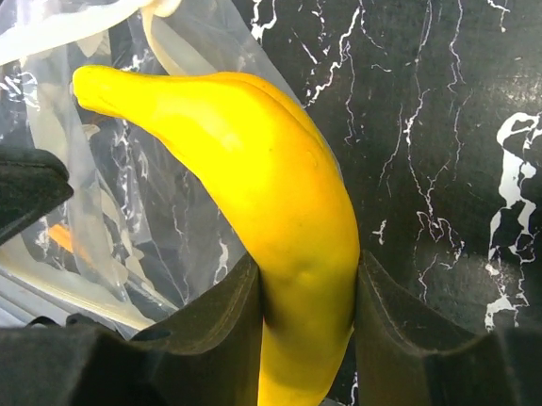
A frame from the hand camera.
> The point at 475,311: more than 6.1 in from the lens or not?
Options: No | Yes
Yes
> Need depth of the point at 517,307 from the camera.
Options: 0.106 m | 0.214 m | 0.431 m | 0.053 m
0.214 m
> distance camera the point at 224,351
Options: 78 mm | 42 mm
78 mm
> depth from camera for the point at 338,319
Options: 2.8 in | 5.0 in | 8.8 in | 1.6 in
5.0 in
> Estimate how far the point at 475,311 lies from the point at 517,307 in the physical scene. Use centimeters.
2.3 cm
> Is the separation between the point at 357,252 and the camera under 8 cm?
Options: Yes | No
No
